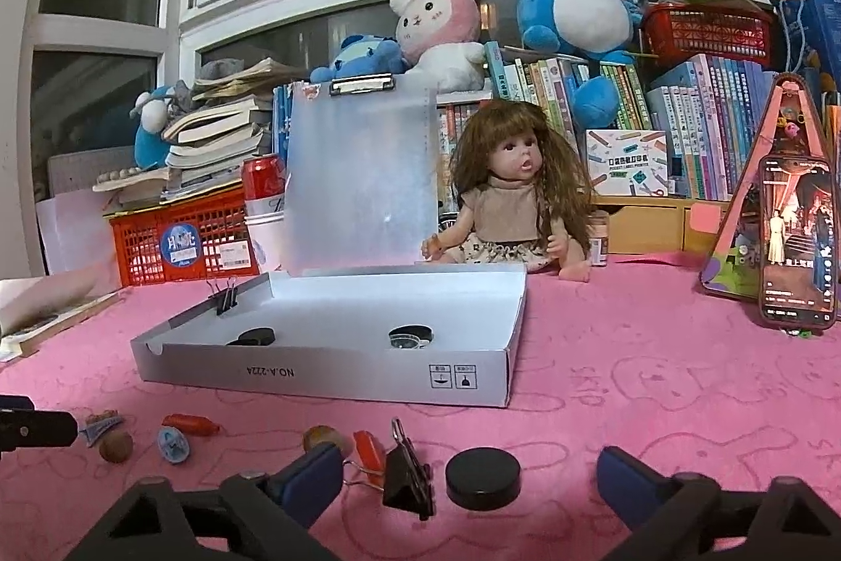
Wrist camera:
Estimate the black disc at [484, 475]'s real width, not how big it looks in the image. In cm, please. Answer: 3.2 cm
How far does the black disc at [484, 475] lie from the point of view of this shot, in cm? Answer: 19.5 cm
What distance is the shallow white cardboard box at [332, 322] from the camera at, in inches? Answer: 16.3 in
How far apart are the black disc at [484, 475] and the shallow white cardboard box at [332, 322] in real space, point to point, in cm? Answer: 26.9 cm
